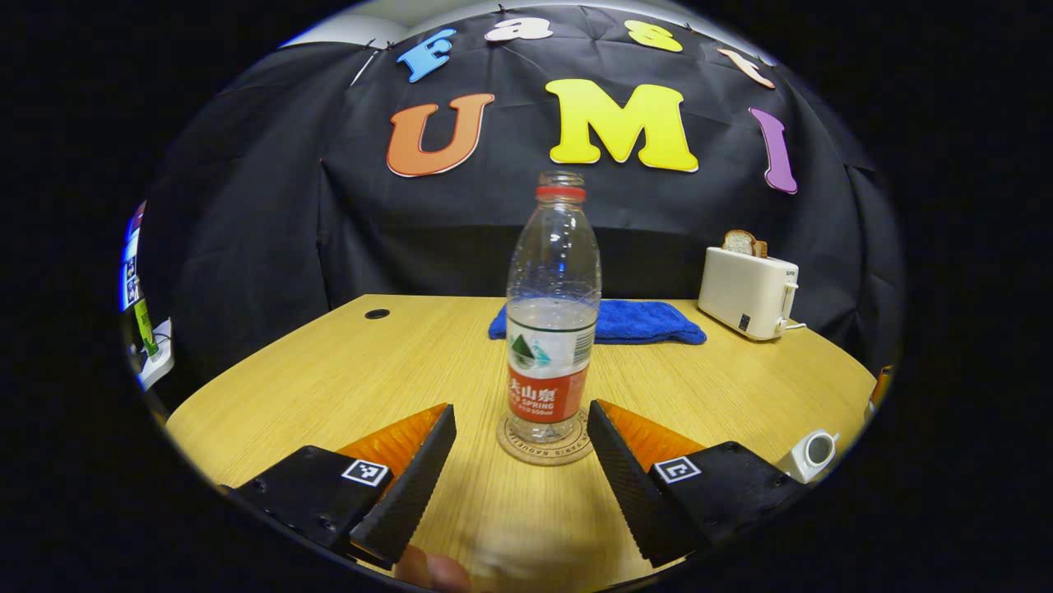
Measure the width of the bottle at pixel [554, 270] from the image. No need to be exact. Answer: approx. 5 centimetres
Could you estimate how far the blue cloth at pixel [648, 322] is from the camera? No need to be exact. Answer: approx. 36 centimetres
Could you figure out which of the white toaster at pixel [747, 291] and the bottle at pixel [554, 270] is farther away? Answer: the white toaster
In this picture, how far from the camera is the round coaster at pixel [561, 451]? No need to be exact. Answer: approx. 16 centimetres
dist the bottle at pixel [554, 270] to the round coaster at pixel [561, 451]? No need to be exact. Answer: approx. 15 centimetres
